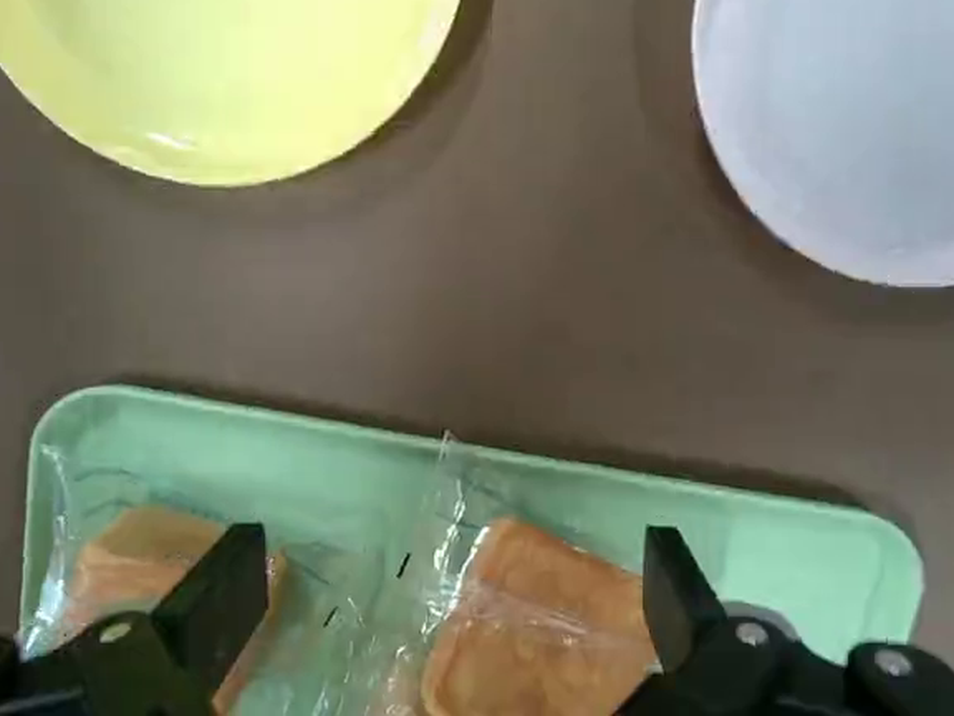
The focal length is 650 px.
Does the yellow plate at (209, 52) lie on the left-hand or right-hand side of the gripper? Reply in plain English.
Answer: To center on the yellow plate at (209, 52), the arm must translate left.
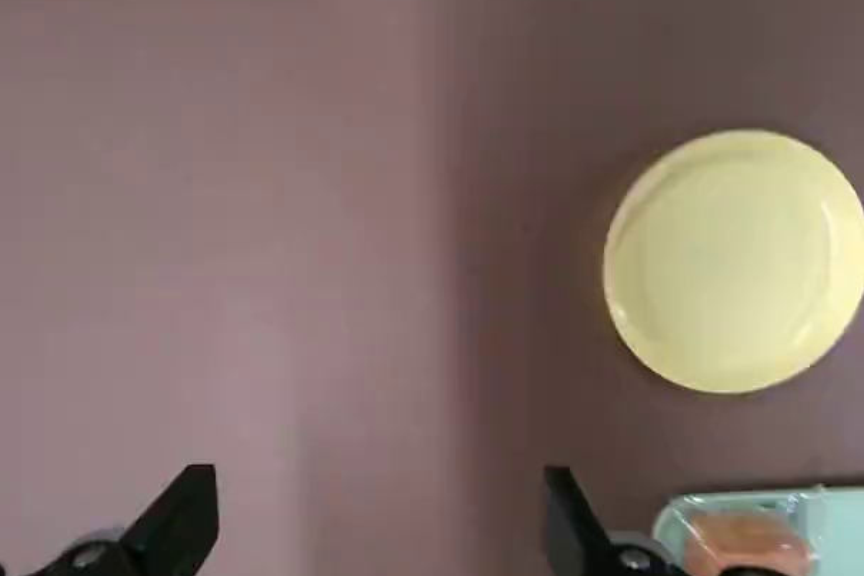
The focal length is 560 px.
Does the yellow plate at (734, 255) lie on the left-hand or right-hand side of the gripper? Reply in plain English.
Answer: To center on the yellow plate at (734, 255), the arm must translate right.
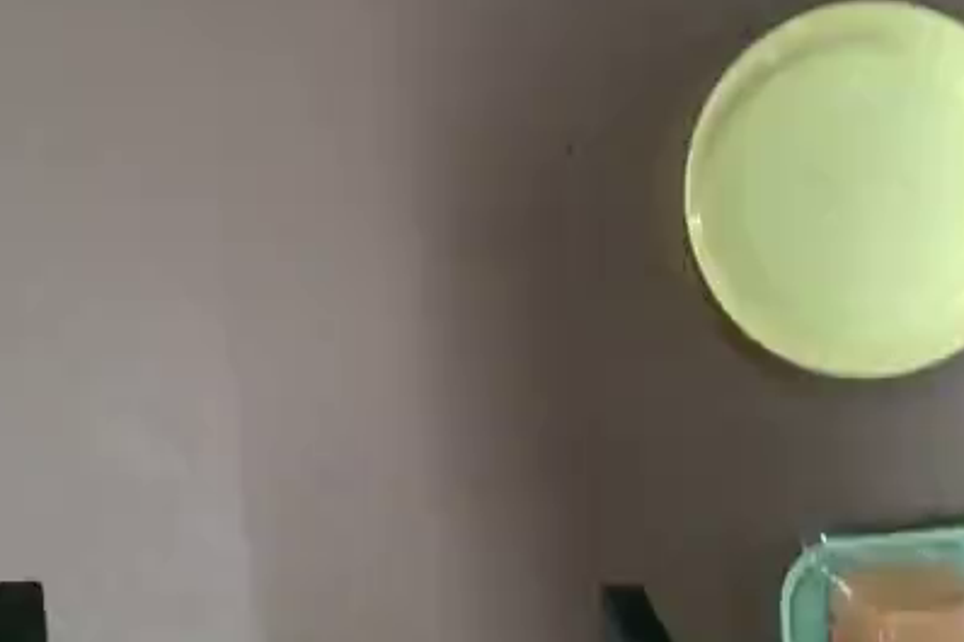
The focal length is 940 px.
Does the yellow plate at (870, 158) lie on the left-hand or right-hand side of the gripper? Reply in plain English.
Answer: To center on the yellow plate at (870, 158), the arm must translate right.
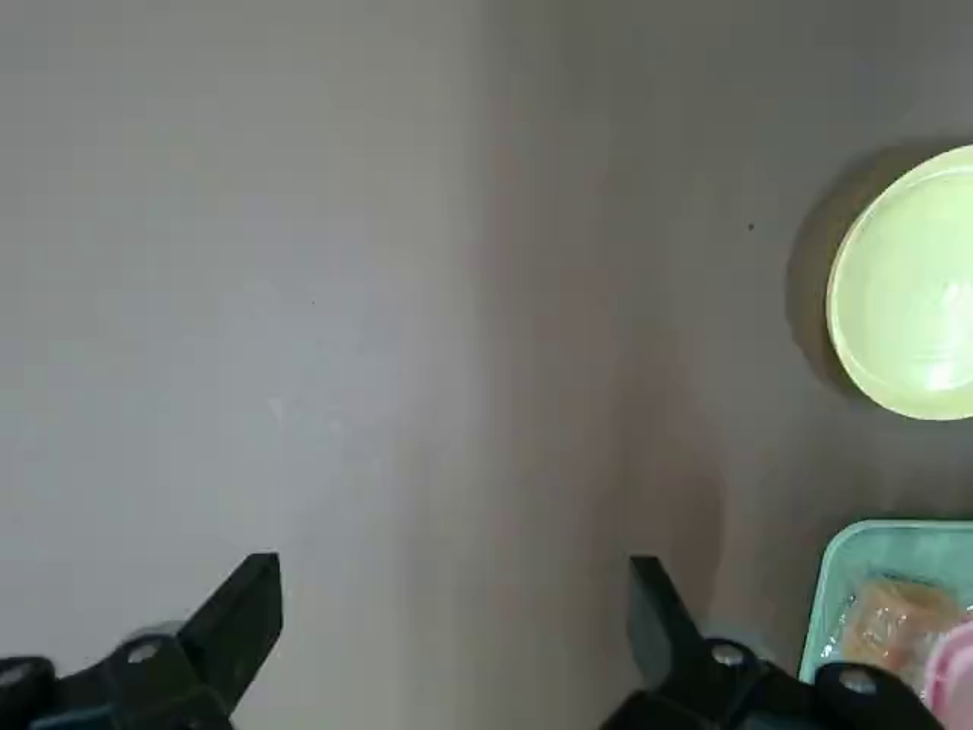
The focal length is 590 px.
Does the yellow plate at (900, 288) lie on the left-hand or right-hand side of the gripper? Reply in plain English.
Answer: To center on the yellow plate at (900, 288), the arm must translate right.
